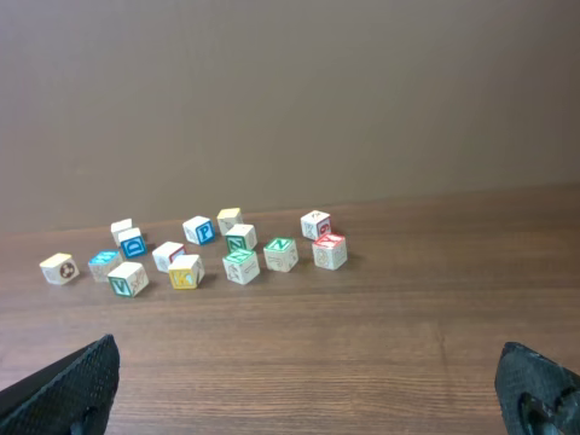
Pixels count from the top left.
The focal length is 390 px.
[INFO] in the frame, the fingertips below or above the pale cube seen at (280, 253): Below.
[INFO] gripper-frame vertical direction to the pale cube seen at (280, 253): Down.
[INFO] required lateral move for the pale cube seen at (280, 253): Left.
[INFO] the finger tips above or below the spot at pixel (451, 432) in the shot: Above.
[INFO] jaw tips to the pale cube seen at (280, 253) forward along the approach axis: 13 in.
